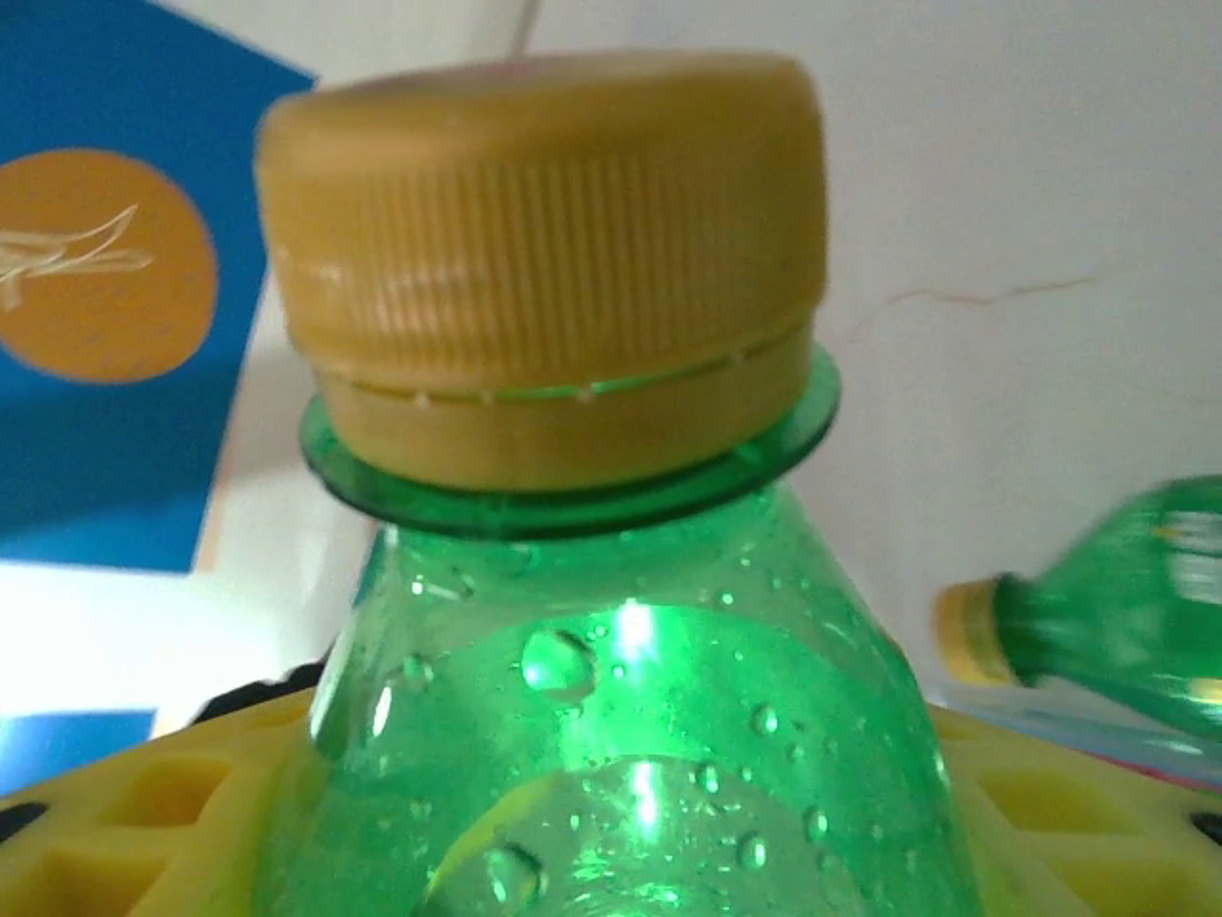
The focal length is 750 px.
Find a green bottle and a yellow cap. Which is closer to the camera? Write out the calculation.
Green bottle: pixel (613, 692), depth ≈ 6.7 cm
Yellow cap: pixel (965, 621), depth ≈ 20.9 cm
Comparison: 6.7 < 20.9
Answer: green bottle
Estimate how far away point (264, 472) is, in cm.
62.3
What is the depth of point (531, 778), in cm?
6.6
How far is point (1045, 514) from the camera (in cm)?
23.6
